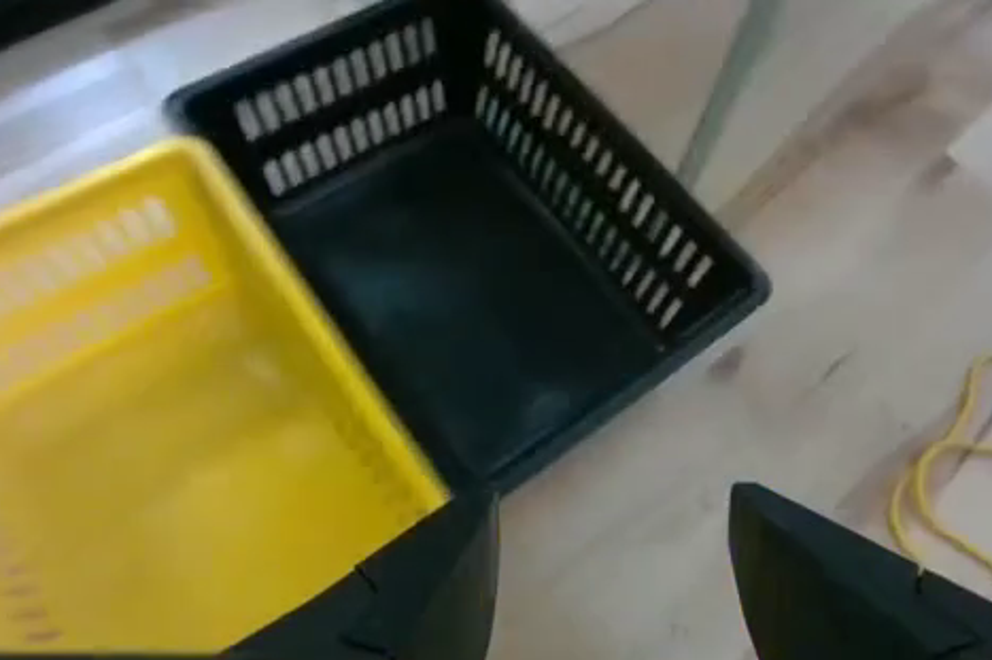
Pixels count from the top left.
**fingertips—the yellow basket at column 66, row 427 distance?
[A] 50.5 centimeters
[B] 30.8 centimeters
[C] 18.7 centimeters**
C

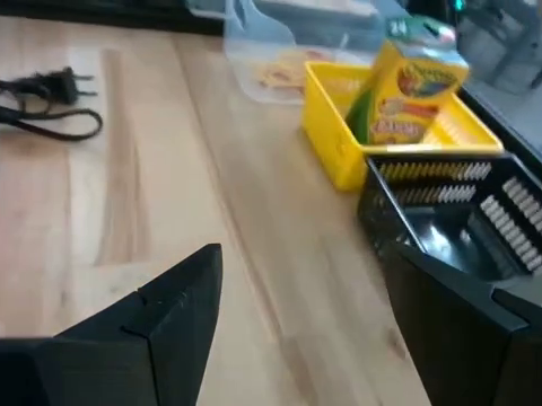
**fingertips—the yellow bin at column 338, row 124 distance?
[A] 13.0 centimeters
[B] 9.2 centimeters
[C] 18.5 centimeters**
C

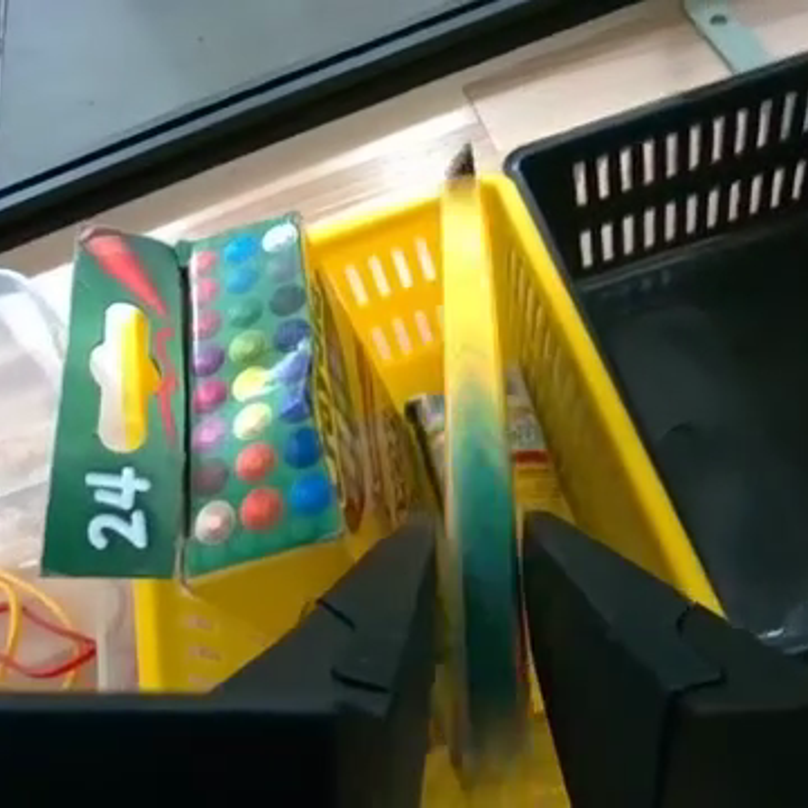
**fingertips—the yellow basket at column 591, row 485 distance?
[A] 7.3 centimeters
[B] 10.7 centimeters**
A

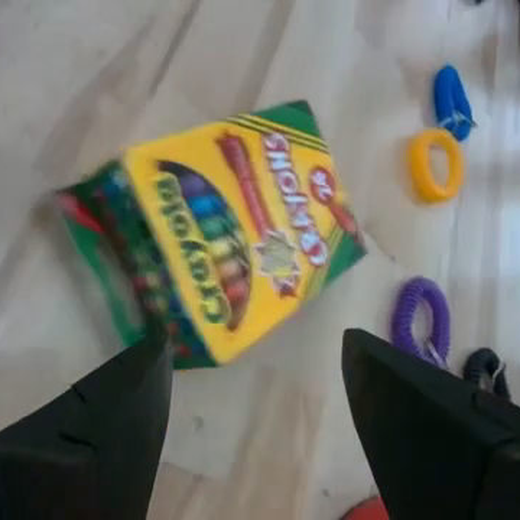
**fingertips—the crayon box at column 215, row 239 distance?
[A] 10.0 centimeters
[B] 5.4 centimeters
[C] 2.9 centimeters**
B

